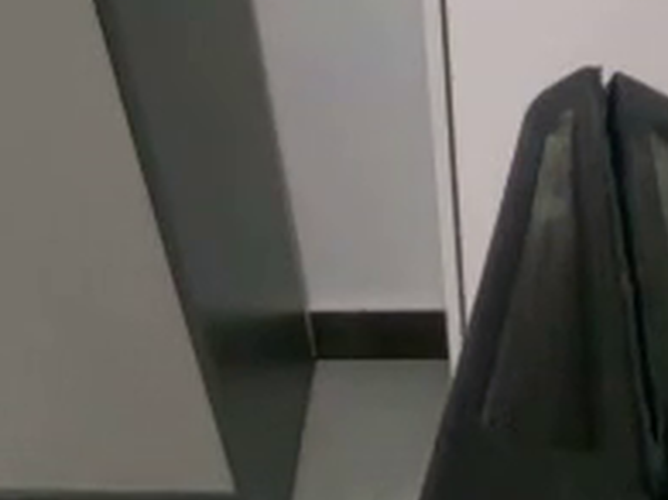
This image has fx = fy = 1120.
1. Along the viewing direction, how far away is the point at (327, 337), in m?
1.220
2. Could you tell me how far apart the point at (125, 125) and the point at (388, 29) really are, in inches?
12.7
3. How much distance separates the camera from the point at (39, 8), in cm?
65.9
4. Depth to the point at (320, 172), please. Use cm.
108.5
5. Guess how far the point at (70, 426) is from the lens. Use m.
0.936
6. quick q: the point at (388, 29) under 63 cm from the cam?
Nope
